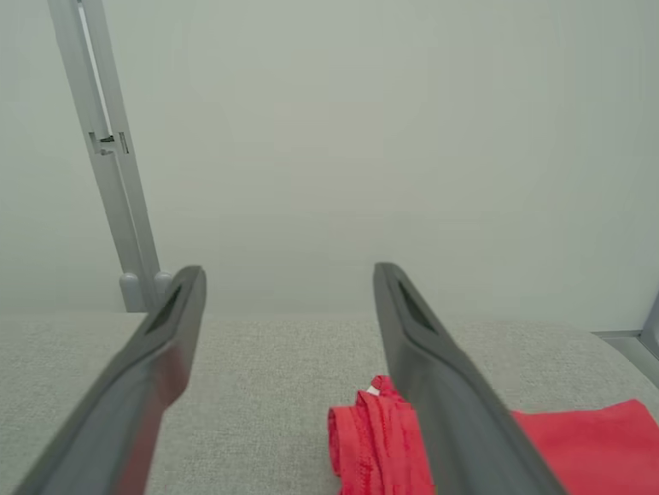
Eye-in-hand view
Prompt: What's the camera depth reading for the spot at pixel (x=277, y=264)? Report lengths in cm. Reply in plain English.
Response: Roughly 76.7 centimetres from the viewpoint.

Prompt: Which object has the greater depth, the spot at pixel (x=297, y=431) or the spot at pixel (x=196, y=62)? Reply in plain English.
Response: The spot at pixel (x=196, y=62) lies farther out.

Prompt: Could you estimate how far the spot at pixel (x=283, y=312) is from the camera? Report lengths in cm. Reply in plain English.
Response: The depth is 81.3 centimetres.

Prompt: The spot at pixel (x=277, y=264) is how far from the spot at pixel (x=508, y=235)? Report lengths in cm. Reply in plain English.
Response: The distance is about 40.4 centimetres.

Prompt: In this image, is the spot at pixel (x=507, y=130) over 100 centimetres away from the camera?
Response: No

Prompt: How far away from the viewer does the spot at pixel (x=253, y=285) sit? Report lengths in cm. Reply in plain English.
Response: It's roughly 78.6 centimetres from the lens.

Prompt: Report the depth value at the spot at pixel (x=508, y=235). Report lengths in cm. Reply in plain English.
Response: Its depth is about 76.8 centimetres.

Prompt: Q: distance between the spot at pixel (x=283, y=312) and the spot at pixel (x=253, y=285)? Report lengths in cm. Reply in plain English.
Response: I'd say 8.1 centimetres.

